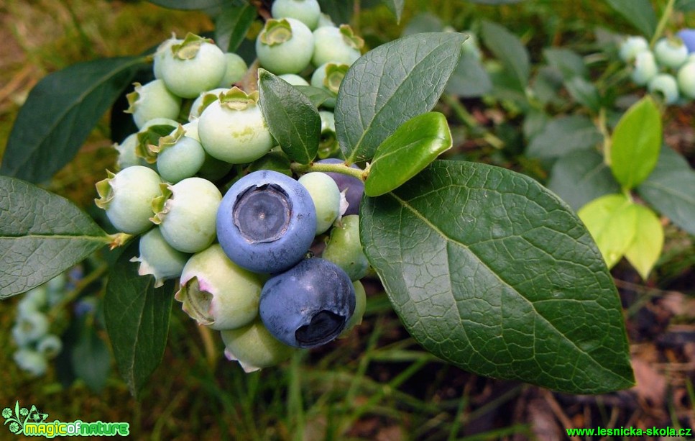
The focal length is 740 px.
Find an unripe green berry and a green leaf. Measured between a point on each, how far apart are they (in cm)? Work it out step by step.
Unripe green berry: pixel (187, 214), depth ≈ 11.8 cm
Green leaf: pixel (497, 277), depth ≈ 11.8 cm
Offset in the image plane ≈ 5.1 cm
Depth offset = 11.8 - 11.8 = 0.0 cm
Distance = sqrt(offset in the image plane^2 + depth offset^2) = sqrt(5.1^2 + 0.0^2) = 5.1 cm
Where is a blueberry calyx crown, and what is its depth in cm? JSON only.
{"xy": [262, 213], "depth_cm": 11.5}
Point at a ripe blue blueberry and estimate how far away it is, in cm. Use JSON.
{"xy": [266, 221], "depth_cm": 11.5}
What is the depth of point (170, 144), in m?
0.123
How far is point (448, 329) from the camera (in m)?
0.119
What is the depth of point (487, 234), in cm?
11.9
